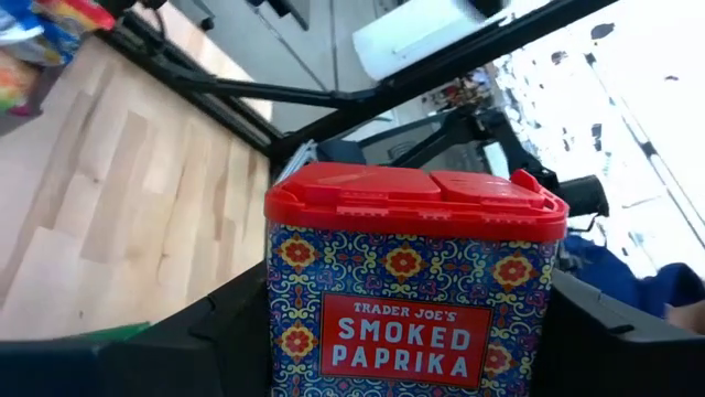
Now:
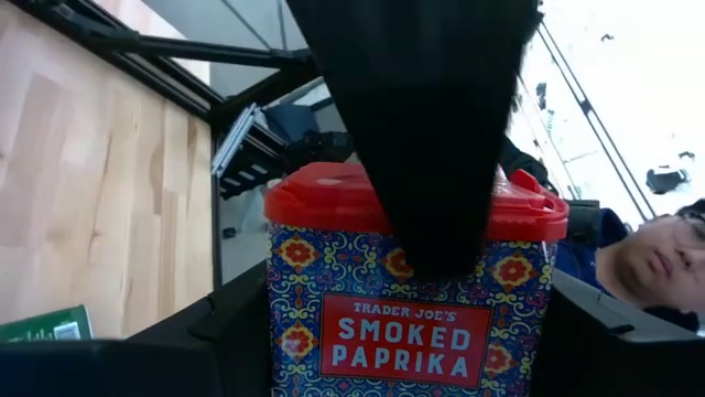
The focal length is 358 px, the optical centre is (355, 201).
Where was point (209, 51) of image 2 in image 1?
[274, 92]
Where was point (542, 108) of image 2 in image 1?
[598, 150]
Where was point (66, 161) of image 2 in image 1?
[146, 188]
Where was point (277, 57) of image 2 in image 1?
[336, 99]
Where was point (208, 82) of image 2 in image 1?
[270, 119]
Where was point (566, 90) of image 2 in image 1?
[625, 132]
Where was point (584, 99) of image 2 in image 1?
[646, 142]
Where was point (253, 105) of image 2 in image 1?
[311, 141]
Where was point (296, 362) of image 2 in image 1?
moved
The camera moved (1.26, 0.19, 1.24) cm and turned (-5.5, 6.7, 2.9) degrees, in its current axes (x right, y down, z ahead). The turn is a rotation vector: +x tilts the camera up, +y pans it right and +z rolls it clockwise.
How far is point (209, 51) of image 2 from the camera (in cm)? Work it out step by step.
Match in image 1: (274, 92)
Lens distortion: small
With the camera's turn undone = (274, 92) rotated by (5.5, -6.7, -2.9) degrees = (218, 54)
Shift in x = 218 - 209 = 9 px, too small to triangulate
Depth by eye ~ 54.5 cm
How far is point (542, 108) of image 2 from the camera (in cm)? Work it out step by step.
Match in image 1: (598, 150)
Lens distortion: small
With the camera's turn undone = (598, 150) rotated by (5.5, -6.7, -2.9) degrees = (542, 108)
Shift in x = 542 - 542 = 0 px, too small to triangulate
Depth by eye ~ 386.3 cm
